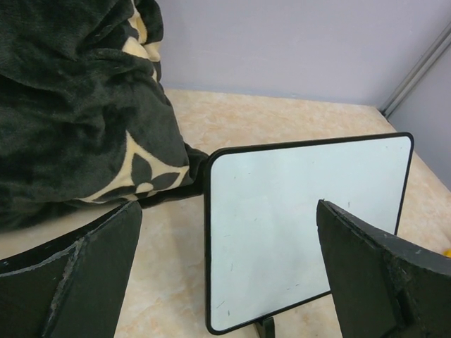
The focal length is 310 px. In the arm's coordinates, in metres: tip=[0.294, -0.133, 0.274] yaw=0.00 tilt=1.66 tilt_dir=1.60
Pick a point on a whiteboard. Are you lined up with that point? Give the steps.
Whiteboard: pixel (269, 181)
Going straight down, the gripper lands: below the picture
Gap right in the picture ≈ 0.071 m
Gap up in the picture ≈ 0.120 m
Picture right, in the arm's axes = (cos(yaw), sin(yaw)) = (cos(0.00), sin(0.00)) = (1.000, 0.000)
Picture up, in the arm's axes = (-sin(yaw), cos(yaw)) = (0.000, 1.000)
Move = gap right × picture right + gap up × picture up = 0.071 × (1.000, 0.000) + 0.120 × (0.000, 1.000) = (0.071, 0.120) m
New position = tip + move = (0.294, -0.133) + (0.071, 0.120) = (0.365, -0.013) m
Length of the move = √(0.071² + 0.120²) = 0.139 m
Lined up (within 0.02 m)? 0.139 ≥ 0.02, so no
